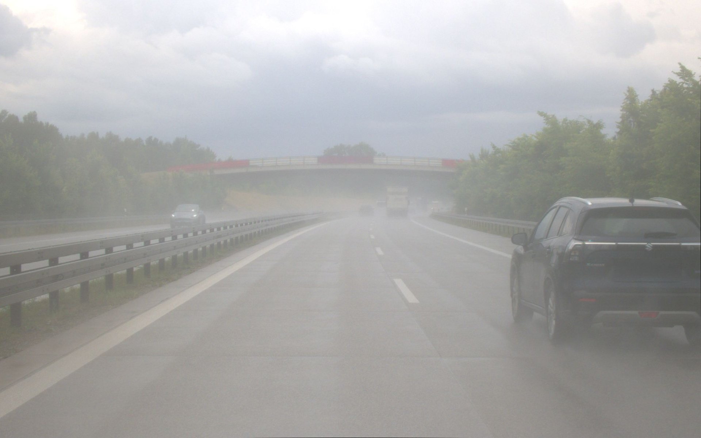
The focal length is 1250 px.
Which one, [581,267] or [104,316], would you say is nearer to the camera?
[581,267]

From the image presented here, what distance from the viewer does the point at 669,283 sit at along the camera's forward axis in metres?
11.0

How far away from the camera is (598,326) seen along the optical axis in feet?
36.7

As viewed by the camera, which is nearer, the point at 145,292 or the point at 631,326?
the point at 631,326

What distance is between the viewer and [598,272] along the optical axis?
11.2 metres

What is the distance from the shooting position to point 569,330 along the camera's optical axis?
11.3 meters

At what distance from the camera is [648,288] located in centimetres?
1106

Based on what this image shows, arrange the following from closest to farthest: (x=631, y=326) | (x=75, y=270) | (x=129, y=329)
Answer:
(x=631, y=326) < (x=129, y=329) < (x=75, y=270)

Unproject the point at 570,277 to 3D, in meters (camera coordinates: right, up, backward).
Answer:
(1.98, -0.56, -11.16)

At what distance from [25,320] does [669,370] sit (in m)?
7.78

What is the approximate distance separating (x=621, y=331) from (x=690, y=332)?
61cm

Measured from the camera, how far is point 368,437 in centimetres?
811

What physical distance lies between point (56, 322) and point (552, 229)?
718 centimetres

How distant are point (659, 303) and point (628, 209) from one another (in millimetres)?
874

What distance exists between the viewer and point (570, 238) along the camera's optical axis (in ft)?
36.6

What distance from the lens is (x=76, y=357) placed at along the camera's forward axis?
39.0ft

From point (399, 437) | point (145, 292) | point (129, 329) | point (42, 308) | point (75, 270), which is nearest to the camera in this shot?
point (399, 437)

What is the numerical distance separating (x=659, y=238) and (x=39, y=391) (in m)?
5.41

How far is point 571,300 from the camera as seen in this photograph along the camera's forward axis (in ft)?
36.3

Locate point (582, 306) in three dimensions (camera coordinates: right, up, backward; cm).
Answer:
(207, -81, -1109)

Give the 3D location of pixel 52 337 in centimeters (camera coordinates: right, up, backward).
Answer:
(-330, -136, -1398)

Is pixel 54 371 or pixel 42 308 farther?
pixel 42 308

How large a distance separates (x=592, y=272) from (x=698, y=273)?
0.97m
